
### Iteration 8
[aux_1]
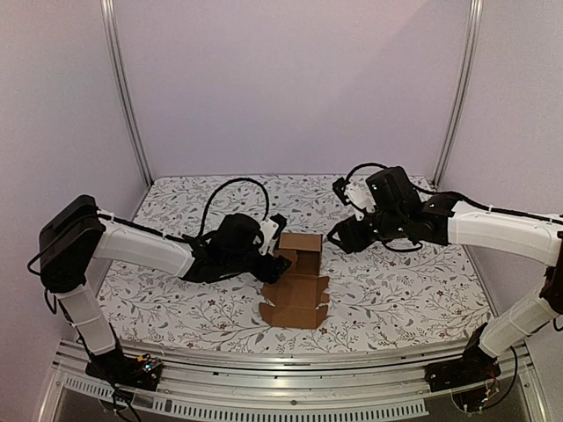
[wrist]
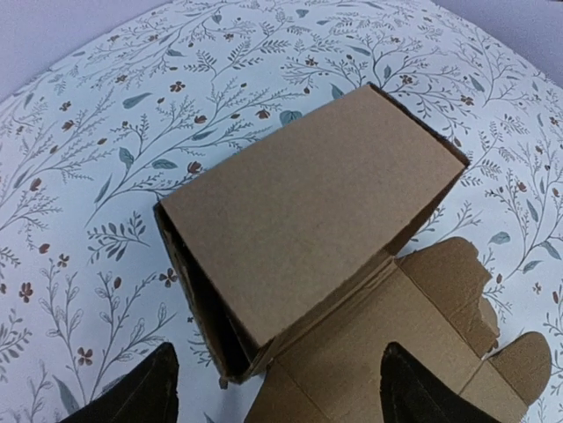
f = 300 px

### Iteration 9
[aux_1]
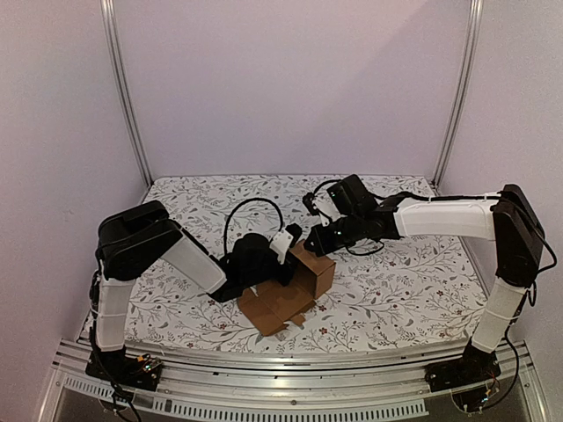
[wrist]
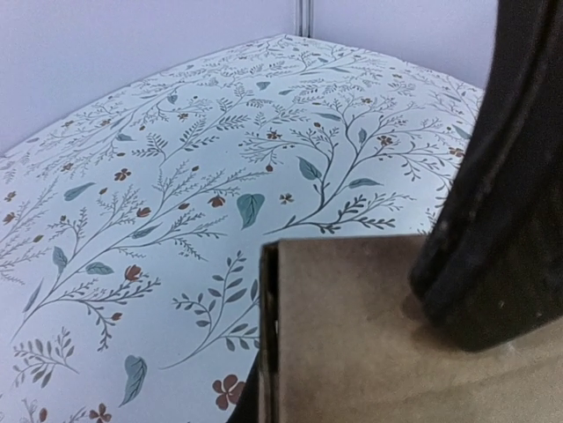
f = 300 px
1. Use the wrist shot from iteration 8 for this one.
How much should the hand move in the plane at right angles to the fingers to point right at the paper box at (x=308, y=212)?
right by 0.9cm, up by 4.6cm
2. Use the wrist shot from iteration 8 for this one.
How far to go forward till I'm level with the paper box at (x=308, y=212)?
2.2cm
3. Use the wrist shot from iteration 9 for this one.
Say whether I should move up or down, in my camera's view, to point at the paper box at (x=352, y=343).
up
